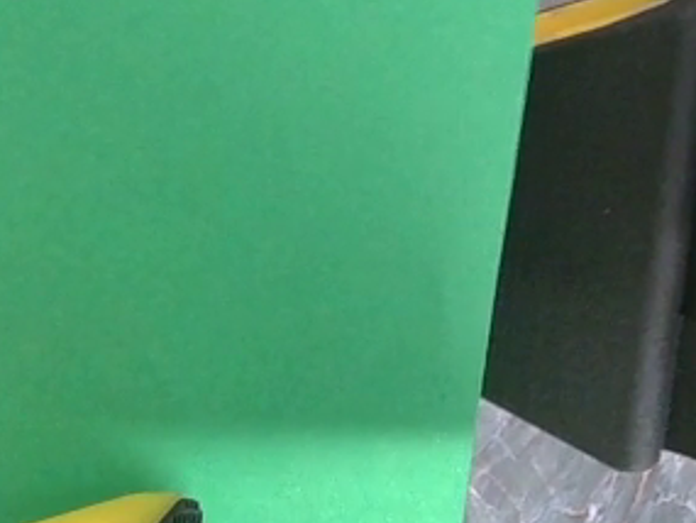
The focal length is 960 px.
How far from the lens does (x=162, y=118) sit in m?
0.085

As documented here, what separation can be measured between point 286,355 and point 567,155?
42 millimetres

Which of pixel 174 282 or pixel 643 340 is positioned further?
pixel 643 340

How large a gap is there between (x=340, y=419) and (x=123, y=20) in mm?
44

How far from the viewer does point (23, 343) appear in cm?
9.0

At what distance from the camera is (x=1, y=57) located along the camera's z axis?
81 mm

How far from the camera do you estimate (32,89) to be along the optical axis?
0.083 meters

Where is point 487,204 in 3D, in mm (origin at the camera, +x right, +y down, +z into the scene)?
(14, -6, 93)

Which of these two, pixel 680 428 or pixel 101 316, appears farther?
pixel 680 428

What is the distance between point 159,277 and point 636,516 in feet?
0.744

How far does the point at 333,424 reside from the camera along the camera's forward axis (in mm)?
99

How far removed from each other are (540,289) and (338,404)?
0.034m

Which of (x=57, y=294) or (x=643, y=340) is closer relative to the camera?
(x=57, y=294)

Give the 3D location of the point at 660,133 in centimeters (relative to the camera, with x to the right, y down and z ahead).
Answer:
(3.6, -1.5, 10.7)

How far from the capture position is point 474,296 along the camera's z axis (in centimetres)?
9.7

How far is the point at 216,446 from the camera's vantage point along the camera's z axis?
97mm

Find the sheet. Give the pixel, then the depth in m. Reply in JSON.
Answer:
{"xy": [116, 130], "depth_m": 0.085}

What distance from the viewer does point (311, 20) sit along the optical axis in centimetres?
8.4
